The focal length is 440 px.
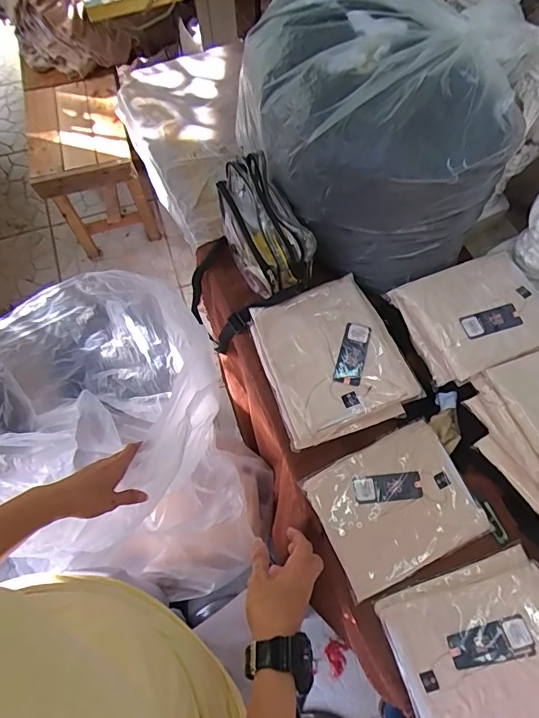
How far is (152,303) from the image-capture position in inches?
35.03

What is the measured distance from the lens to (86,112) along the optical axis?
4.515 ft

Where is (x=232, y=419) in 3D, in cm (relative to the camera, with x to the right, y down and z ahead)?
(-12.2, 20.3, 148.3)

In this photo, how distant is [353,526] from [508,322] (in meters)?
0.46

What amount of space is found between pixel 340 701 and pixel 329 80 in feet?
4.75

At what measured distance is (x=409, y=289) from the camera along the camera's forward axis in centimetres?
84.5

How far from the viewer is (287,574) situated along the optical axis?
491 millimetres

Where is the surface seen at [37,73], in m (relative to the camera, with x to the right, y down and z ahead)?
(-0.741, -0.913, 1.423)

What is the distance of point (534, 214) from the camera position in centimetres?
82.3

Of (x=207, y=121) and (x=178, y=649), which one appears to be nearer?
(x=178, y=649)

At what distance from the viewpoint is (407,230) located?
78.8 cm

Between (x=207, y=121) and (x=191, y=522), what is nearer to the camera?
(x=191, y=522)

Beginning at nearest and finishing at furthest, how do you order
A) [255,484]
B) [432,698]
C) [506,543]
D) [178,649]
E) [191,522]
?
[178,649] → [432,698] → [506,543] → [191,522] → [255,484]

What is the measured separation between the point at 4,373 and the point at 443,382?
812 millimetres

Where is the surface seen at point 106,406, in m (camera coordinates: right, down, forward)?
(-0.361, 0.105, 0.983)

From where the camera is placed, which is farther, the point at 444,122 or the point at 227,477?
the point at 227,477

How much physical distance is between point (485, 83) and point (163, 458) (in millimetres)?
745

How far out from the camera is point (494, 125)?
0.67 meters

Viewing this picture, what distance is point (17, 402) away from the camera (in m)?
0.84

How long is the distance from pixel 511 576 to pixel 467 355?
14.22 inches

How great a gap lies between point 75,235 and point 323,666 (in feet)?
5.25

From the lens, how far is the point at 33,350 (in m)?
0.92

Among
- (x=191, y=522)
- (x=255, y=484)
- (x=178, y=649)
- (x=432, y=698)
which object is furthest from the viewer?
(x=255, y=484)
